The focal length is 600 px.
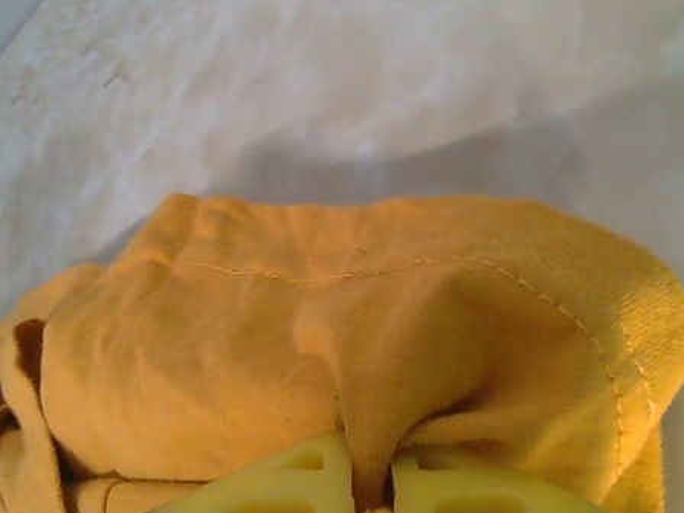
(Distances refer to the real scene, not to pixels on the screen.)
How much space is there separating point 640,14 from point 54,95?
0.328 metres

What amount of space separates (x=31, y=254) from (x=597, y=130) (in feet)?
1.004

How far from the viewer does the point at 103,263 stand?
10.21 inches

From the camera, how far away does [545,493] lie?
0.233ft

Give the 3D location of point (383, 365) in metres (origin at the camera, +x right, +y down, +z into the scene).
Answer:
(0.006, 0.015, 0.086)

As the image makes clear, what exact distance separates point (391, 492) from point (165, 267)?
97 millimetres

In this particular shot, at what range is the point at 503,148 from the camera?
0.413 ft

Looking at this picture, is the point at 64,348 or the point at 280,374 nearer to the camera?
the point at 280,374

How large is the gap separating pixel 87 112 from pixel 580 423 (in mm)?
291

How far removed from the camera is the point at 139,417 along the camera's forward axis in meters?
0.132

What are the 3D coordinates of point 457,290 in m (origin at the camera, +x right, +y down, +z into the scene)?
(0.017, 0.005, 0.090)

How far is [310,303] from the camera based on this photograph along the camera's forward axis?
0.120 metres

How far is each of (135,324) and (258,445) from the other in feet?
0.160

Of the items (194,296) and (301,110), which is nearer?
(194,296)

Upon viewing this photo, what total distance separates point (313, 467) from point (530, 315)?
37mm

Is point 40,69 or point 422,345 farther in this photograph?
point 40,69

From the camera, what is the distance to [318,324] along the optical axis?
10.9 centimetres

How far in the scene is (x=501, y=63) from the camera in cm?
13.0

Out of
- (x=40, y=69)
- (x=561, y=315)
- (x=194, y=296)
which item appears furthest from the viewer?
(x=40, y=69)

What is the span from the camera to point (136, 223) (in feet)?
0.792

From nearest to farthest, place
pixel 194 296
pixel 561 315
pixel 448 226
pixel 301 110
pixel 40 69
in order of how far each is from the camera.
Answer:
1. pixel 561 315
2. pixel 448 226
3. pixel 194 296
4. pixel 301 110
5. pixel 40 69

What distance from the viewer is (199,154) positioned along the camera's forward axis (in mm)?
216

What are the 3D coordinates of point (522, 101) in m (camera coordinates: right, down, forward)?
(0.038, -0.033, 0.124)
